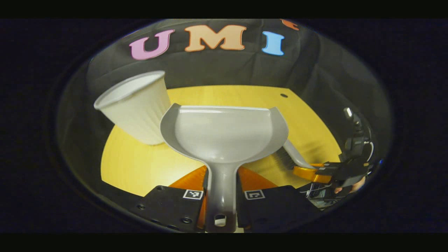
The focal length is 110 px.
(1) Please report the distance between the lens and the spot at (160,188). Answer in meters. Digits only.
Solution: 0.070
(2) The spot at (220,60) is less than 0.7 m from camera, true?
Solution: yep
(3) how far behind the spot at (167,193), depth-wise, is the spot at (192,45)? Answer in meters. Digits only.
Solution: 0.335
